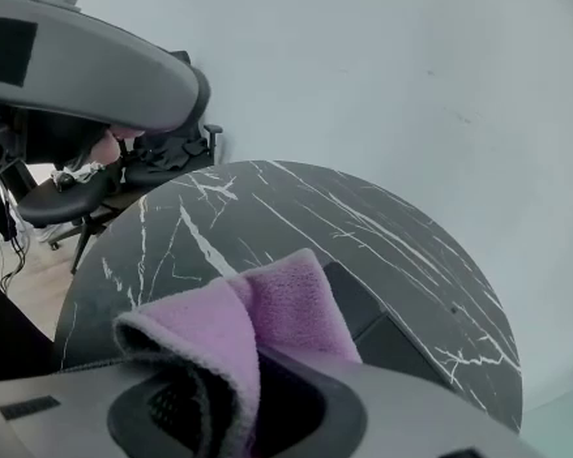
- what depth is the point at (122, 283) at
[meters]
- 0.171 m
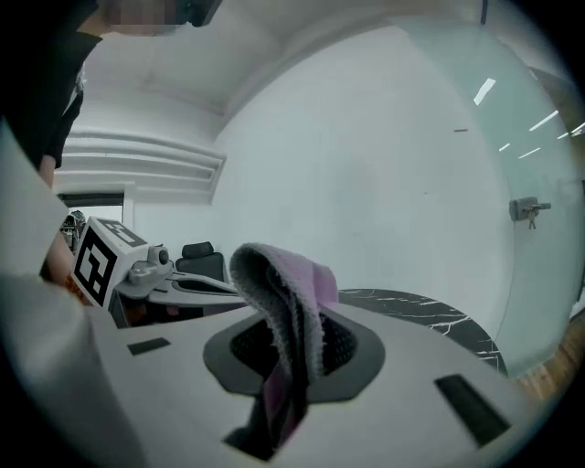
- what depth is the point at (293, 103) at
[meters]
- 0.821 m
